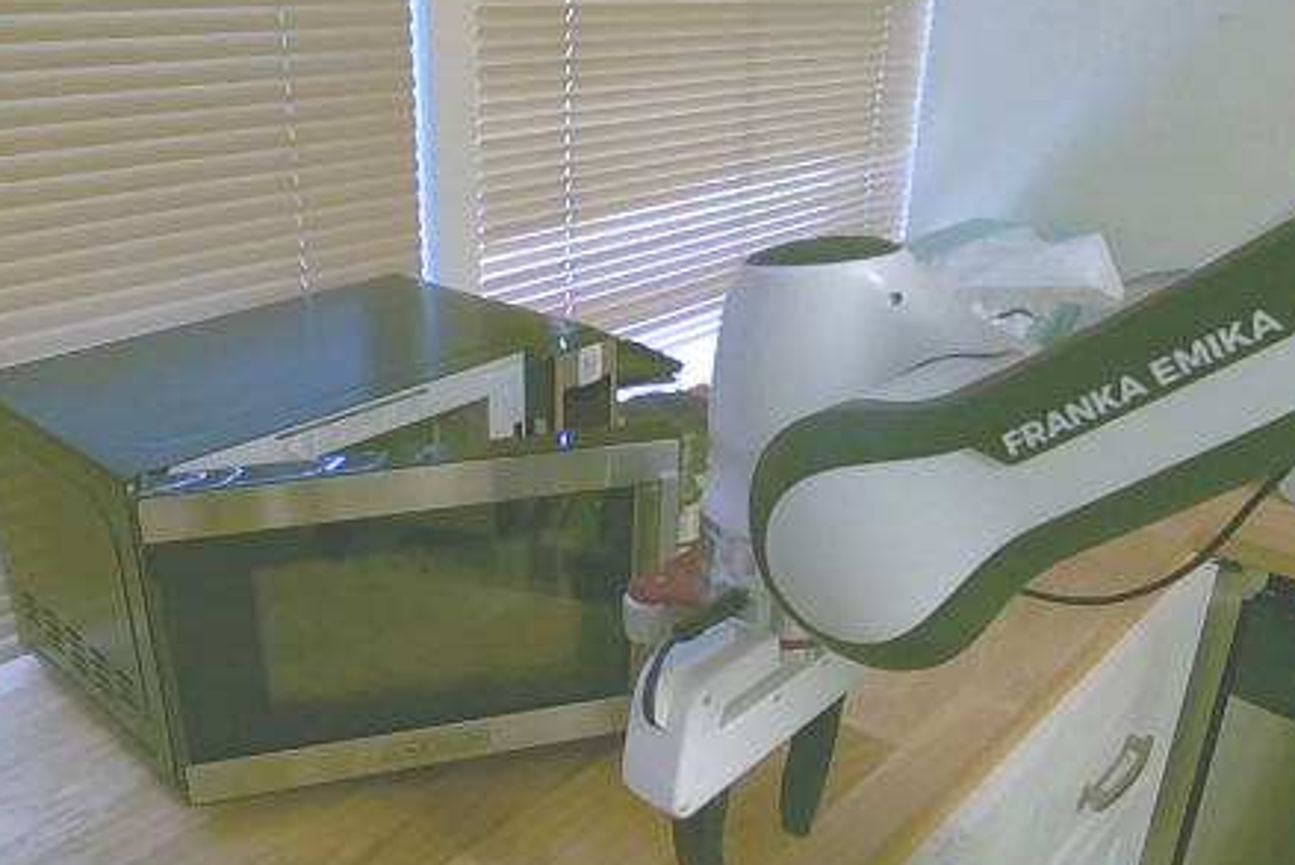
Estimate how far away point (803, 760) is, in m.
0.660
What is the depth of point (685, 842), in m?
0.605
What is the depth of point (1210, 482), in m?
0.344
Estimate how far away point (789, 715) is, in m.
0.592
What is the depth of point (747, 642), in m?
0.550
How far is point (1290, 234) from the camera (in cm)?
32.3
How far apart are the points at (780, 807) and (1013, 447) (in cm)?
37.1
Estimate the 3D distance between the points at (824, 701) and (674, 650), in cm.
13.4
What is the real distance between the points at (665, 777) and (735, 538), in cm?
11.3
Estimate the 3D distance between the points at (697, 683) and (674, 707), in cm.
1.5
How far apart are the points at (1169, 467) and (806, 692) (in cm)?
27.9
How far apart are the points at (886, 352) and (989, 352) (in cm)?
4.1
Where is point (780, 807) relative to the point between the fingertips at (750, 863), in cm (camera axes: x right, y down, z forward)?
2.2, -2.4, 2.7
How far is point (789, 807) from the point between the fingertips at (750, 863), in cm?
4.2
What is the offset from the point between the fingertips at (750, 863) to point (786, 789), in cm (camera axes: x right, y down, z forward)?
2.4, -3.6, 2.0
